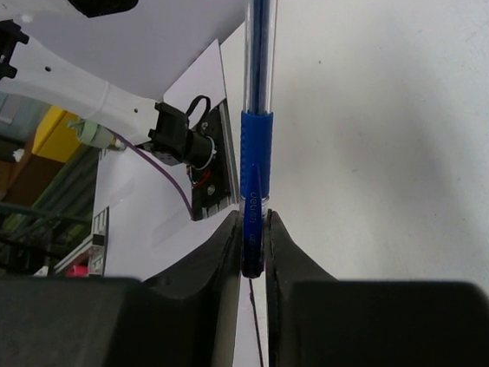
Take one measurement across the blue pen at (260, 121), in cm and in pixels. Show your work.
Real span ≈ 1.0 cm
Opposite edges: (241, 121), (272, 122)
Span in the image = √((272 - 241)² + (122 - 121)²) = 31 px
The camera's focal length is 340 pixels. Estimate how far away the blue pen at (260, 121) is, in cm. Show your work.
Distance from the camera = focal length × real span / span in the image = 340 × 1.0 / 31 = 11.0 cm
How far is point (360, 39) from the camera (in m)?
0.485
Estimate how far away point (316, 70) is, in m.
0.528
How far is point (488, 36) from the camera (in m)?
0.362
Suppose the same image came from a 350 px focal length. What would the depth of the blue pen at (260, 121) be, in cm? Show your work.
Distance from the camera = focal length × real span / span in the image = 350 × 1.0 / 31 = 11.3 cm
